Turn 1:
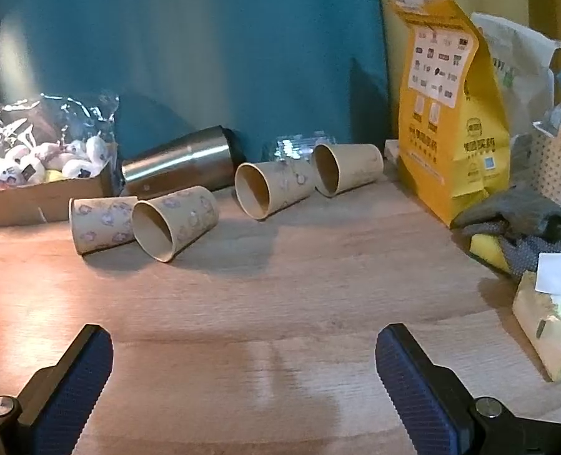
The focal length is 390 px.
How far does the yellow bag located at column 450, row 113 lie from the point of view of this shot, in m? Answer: I'd estimate 0.367 metres.
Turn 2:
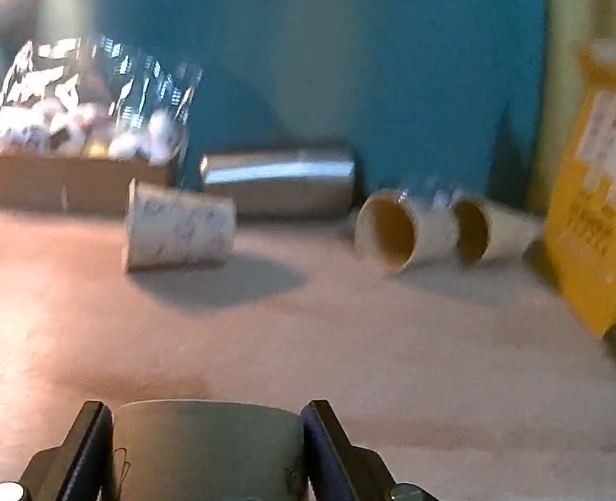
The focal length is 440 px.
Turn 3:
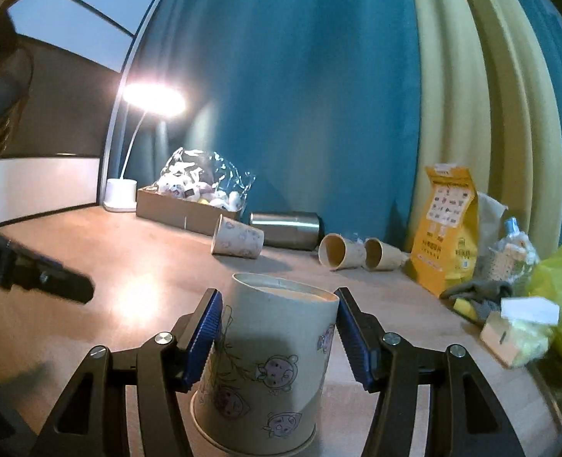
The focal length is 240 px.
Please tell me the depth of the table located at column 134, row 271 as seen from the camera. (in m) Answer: The camera is 0.272 metres from the table located at column 134, row 271.
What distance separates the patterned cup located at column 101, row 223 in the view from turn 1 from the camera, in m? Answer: It's about 0.399 metres away.
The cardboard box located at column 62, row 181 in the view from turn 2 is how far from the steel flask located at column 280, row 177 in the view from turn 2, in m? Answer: Roughly 0.218 metres in a straight line.
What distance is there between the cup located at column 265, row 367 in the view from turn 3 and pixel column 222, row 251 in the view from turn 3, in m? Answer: It comes to 0.321 metres.
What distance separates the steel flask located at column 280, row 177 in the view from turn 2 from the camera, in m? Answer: Depth: 0.424 metres.
